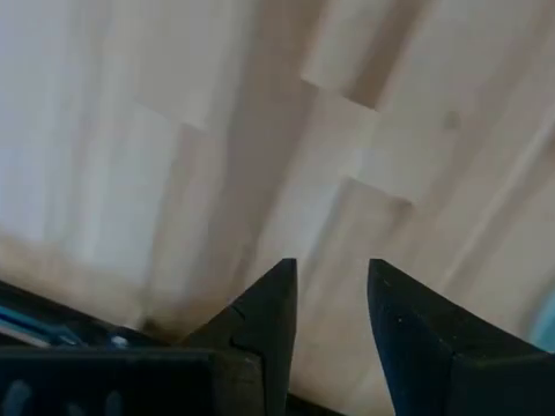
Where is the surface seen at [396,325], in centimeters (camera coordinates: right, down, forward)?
(2.6, 2.6, 8.0)

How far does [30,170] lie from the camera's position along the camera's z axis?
25.5 centimetres

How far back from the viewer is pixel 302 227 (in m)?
0.23

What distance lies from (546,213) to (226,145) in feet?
0.62

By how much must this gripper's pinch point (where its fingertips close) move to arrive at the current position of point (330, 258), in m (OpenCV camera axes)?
(0.016, 0.012, 0.131)

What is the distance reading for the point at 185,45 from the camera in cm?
20.6

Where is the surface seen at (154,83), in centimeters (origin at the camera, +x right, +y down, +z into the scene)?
(-6.9, -7.1, 21.8)

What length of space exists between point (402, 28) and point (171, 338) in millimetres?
260

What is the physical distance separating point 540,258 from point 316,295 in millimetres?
141

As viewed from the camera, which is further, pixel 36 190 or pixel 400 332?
pixel 36 190

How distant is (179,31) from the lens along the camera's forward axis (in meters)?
0.20

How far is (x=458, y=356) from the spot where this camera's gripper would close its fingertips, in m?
0.05

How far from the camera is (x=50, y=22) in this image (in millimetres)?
215

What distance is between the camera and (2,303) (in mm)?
289

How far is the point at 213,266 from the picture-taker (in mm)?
258

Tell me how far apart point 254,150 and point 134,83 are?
0.256 feet

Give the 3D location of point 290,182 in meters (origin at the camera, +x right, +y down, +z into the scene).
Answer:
(0.008, -0.016, 0.225)

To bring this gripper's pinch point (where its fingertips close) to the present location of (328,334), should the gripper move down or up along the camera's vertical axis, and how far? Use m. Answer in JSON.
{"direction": "down", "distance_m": 0.070}

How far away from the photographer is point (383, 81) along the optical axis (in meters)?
0.19

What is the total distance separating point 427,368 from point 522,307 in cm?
21.0

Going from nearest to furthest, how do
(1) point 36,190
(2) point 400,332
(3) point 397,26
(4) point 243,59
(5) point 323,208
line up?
1. (2) point 400,332
2. (3) point 397,26
3. (4) point 243,59
4. (5) point 323,208
5. (1) point 36,190

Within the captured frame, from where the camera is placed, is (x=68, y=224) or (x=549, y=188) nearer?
(x=549, y=188)

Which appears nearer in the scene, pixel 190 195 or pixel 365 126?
pixel 365 126

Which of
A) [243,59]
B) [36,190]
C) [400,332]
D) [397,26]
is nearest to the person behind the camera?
[400,332]

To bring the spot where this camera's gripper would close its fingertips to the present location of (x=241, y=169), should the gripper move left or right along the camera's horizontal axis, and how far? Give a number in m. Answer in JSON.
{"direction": "left", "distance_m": 0.039}

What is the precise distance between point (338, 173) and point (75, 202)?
6.91 inches

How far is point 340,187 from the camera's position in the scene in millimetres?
220
